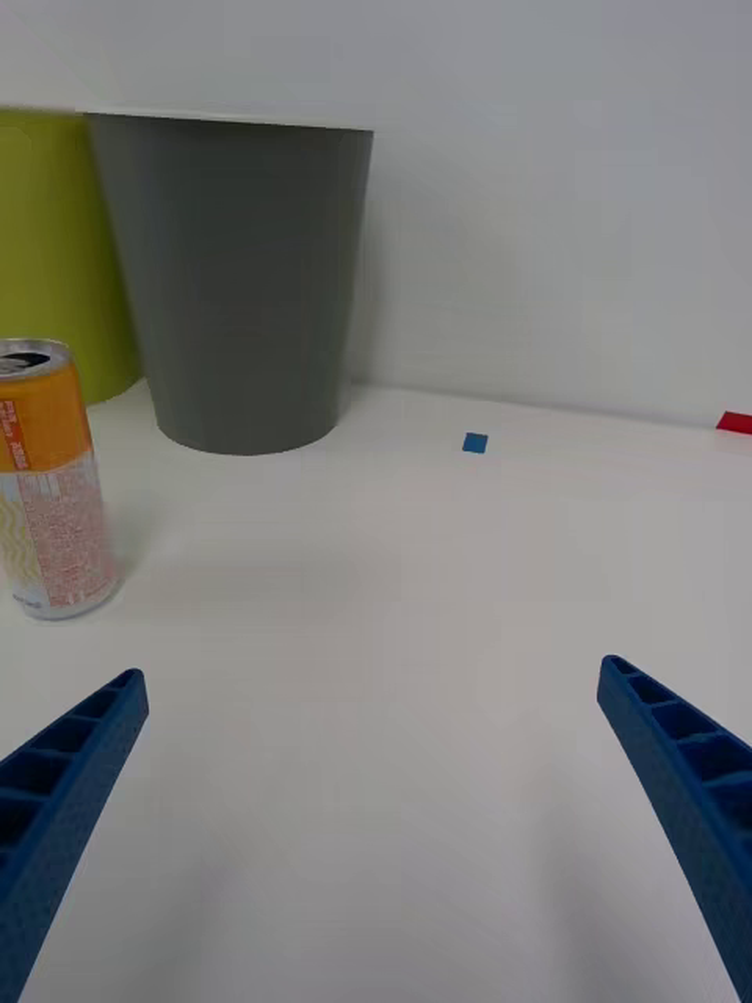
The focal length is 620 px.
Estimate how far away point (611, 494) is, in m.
0.459
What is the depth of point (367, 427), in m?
0.540
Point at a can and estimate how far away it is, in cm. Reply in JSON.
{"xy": [54, 530], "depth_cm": 28.6}
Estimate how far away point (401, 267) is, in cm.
55.7
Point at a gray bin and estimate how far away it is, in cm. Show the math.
Position in the image: (238, 273)
Opposite edges: (208, 450), (231, 123)
Span in the image = √((231 - 208)² + (450 - 123)²) = 328 px
True span ≈ 22.4 cm
Distance from the camera = focal length × true span / span in the image = 620 × 22.4 / 328 = 42.3 cm
